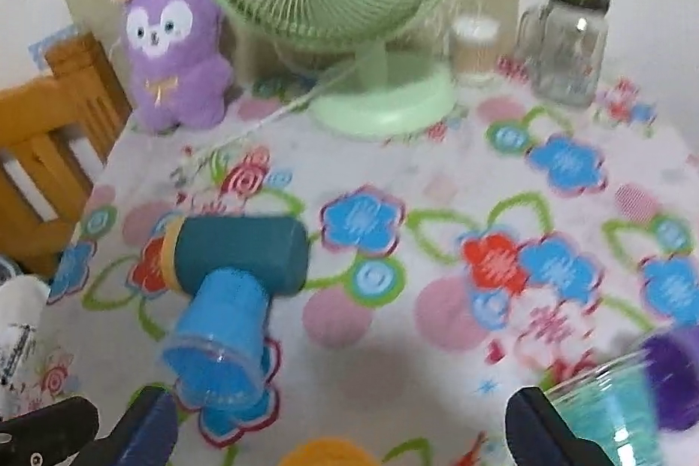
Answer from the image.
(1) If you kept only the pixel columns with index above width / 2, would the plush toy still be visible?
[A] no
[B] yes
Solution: A
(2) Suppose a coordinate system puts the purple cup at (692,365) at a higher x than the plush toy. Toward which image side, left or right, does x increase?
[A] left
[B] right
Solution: B
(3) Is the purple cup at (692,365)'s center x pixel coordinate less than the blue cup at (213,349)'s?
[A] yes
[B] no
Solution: B
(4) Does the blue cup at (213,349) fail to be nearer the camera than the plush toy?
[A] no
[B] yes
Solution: A
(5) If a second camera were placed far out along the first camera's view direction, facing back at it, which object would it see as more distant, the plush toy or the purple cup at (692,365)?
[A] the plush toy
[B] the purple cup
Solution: B
